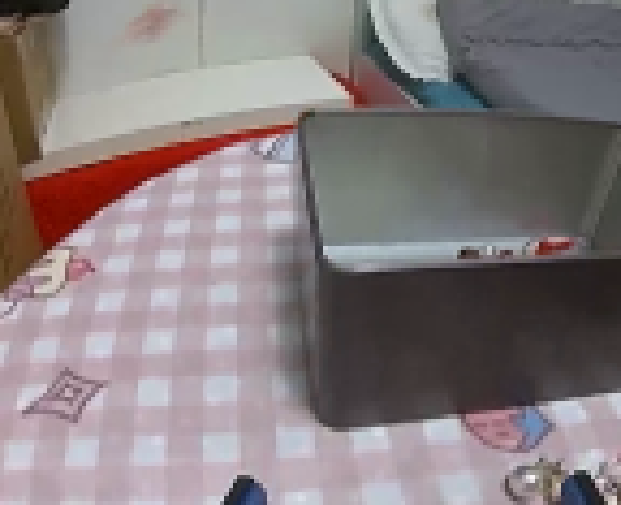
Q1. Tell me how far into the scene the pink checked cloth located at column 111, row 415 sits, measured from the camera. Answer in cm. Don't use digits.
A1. eighteen centimetres

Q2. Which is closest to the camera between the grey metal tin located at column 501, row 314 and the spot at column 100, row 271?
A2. the grey metal tin located at column 501, row 314

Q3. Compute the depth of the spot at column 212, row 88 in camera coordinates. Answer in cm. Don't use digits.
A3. one hundred twenty-two centimetres

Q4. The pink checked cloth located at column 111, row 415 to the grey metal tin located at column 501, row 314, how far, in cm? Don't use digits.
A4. thirteen centimetres

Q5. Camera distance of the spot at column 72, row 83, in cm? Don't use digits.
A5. one hundred twenty-five centimetres

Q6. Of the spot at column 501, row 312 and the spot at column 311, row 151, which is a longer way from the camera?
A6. the spot at column 311, row 151

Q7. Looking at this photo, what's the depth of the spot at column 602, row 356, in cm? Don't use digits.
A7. seventeen centimetres

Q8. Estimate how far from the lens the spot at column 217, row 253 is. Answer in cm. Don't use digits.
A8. twenty-five centimetres

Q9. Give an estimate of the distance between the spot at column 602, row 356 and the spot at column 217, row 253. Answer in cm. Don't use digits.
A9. sixteen centimetres

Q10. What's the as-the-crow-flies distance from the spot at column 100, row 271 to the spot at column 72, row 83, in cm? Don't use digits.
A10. one hundred nineteen centimetres

